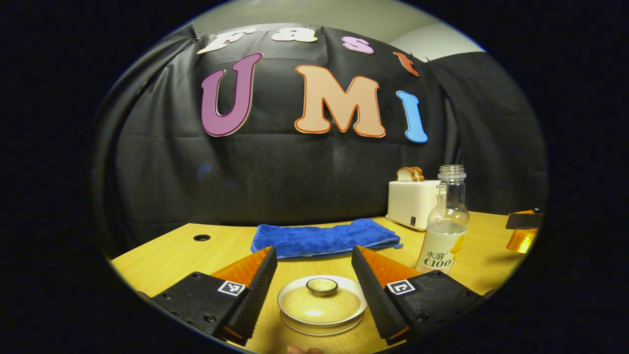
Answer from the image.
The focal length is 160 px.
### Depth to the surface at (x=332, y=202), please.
~52.0 cm

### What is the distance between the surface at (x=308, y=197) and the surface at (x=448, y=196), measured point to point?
~40.8 cm

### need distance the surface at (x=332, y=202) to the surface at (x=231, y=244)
~34.9 cm

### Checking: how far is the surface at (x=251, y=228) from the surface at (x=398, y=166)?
~59.8 cm

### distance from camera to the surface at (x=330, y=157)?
~50.1 cm

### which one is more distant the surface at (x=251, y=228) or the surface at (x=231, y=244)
The surface at (x=251, y=228)

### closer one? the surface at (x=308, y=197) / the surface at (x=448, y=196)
The surface at (x=448, y=196)

